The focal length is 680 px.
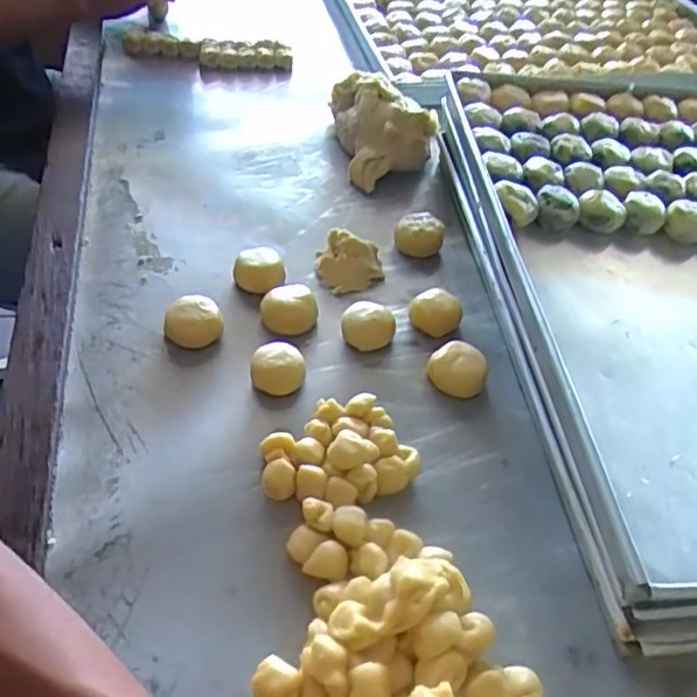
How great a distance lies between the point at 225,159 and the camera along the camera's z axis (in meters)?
0.652

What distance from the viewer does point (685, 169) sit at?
59.6 centimetres

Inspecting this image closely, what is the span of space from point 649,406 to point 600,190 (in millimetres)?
205

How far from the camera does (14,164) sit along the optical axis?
2.401ft

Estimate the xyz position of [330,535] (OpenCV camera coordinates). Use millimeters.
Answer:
(-10, 105, 379)

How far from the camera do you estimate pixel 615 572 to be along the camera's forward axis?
35.2 cm

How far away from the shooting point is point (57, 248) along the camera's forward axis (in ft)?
1.726

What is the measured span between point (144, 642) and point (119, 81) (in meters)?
0.583

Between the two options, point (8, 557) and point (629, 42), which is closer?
point (8, 557)

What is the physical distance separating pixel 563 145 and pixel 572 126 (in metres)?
0.041

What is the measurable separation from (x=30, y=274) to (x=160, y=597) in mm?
262

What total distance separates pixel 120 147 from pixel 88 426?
0.314m

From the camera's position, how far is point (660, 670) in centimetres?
35.6

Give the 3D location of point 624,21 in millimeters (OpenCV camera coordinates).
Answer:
(359, -426, 894)

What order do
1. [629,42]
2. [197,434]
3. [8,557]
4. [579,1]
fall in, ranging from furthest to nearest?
[579,1] > [629,42] > [197,434] > [8,557]

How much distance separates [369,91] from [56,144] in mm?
316

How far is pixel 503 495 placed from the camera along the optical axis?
1.391 feet

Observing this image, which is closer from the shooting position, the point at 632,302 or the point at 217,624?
the point at 217,624

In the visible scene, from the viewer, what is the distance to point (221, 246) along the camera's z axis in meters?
0.549

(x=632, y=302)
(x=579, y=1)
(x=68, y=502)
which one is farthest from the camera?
(x=579, y=1)

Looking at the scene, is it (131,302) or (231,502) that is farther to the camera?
(131,302)

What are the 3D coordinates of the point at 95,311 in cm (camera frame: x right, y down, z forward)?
(-18.3, -2.7, 49.4)

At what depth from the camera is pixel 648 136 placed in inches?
24.48
